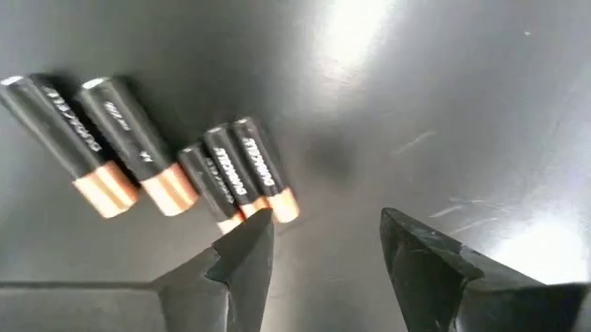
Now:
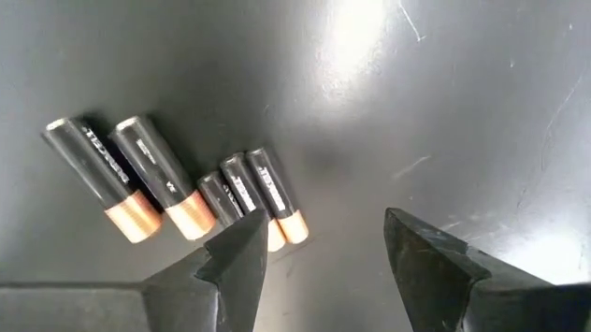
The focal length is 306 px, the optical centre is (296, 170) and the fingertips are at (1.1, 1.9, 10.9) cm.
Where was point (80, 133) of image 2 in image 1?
[41, 93]
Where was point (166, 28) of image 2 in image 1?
out of view
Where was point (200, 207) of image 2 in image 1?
[180, 181]
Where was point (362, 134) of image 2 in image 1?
[360, 114]
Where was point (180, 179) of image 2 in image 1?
[158, 149]
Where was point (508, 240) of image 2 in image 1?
[510, 226]
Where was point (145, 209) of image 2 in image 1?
[119, 181]
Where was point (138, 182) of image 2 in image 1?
[111, 152]
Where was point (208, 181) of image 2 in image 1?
[188, 153]
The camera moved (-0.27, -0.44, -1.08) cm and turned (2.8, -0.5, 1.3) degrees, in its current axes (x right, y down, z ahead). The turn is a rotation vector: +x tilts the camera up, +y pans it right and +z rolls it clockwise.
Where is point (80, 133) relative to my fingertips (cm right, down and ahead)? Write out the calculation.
Match in image 1: (41, 93)
Lens distortion: small
Without the rotation = (41, 93) rotated by (-2.8, 0.5, -1.3) degrees = (47, 115)
Shift in x = 47 − 80 = -33 px
Pixels from centre = 47 − 296 = -249 px
Depth = (focal length × move right − pixels from centre × move ahead) / shift = (306 × (-0.27) − (-249) × (-1.08)) / (-33) = (-82.62 − 268.92) / (-33) = -351.54 / (-33) = 10.7 cm
Right of the camera = (x − centre x) × depth / focal length = (80 − 296) × 10.7 / 306 = -7.6 cm
Down from the camera = (y − centre y) × depth / focal length = (133 − 170) × 10.7 / 306 = -1.3 cm
Offset = (right, down, depth) − fingertips = (-7.6, -1.3, 10.7) − (1.1, 1.9, 10.9) = (-8.7, -3.2, -0.2) cm
Between the fingers? no
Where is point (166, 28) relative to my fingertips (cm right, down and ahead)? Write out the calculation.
Match in image 1: out of view, so can't triangulate
Estimated depth ≈ 10.6 cm
Right of the camera = (x − centre x) × depth / focal length = (166 − 296) × 10.6 / 306 = -4.5 cm
Down from the camera = (y − centre y) × depth / focal length = (28 − 170) × 10.6 / 306 = -4.9 cm
Offset = (right, down, depth) − fingertips = (-4.5, -4.9, 10.6) − (1.1, 1.9, 10.9) = (-5.6, -6.8, -0.3) cm
Between the fingers? no
